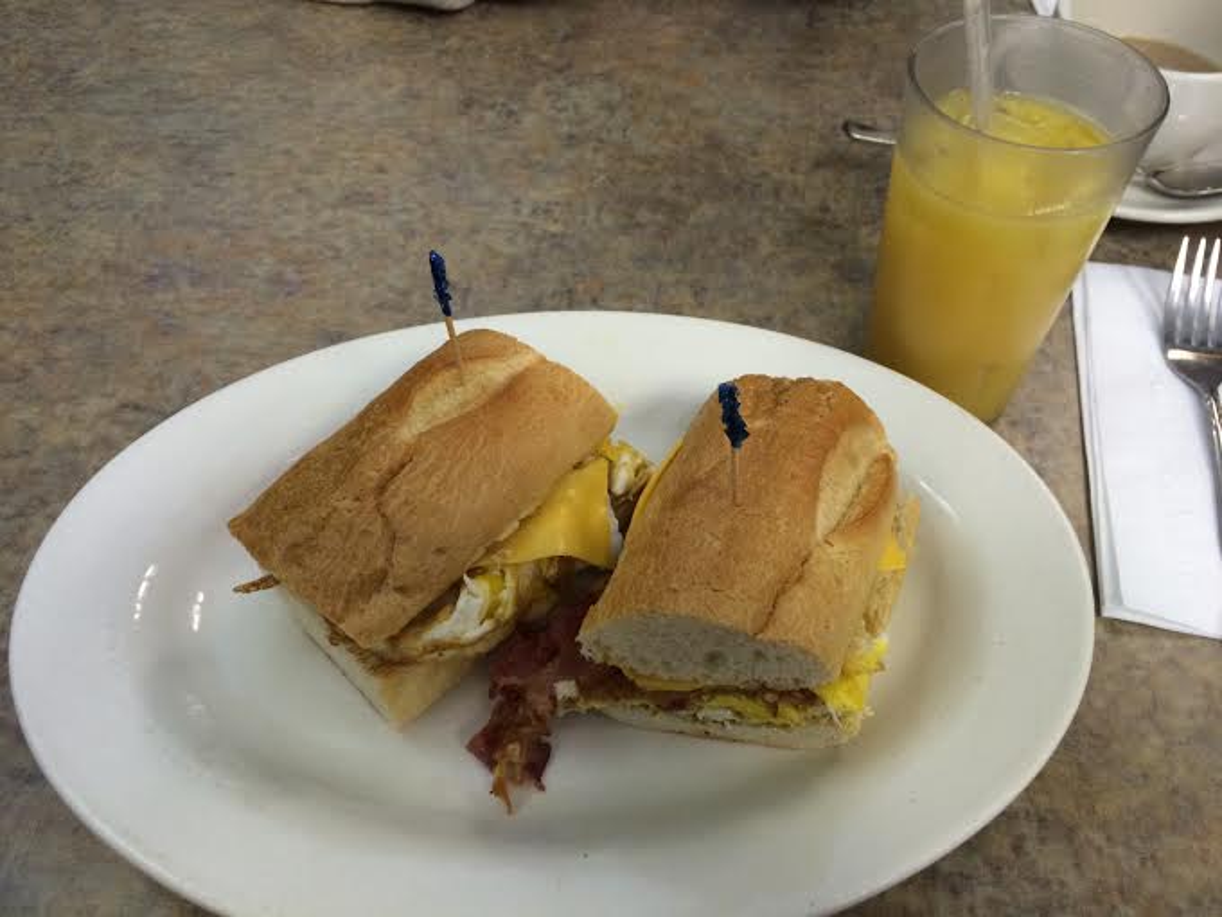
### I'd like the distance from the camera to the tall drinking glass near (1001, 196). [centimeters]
42.5

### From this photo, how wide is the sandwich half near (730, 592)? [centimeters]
8.8

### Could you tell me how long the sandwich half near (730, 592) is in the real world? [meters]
0.144

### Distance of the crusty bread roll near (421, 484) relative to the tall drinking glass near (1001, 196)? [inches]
7.6

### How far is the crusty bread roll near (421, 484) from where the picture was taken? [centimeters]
40.0

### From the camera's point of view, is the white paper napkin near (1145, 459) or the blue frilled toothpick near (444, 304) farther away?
white paper napkin

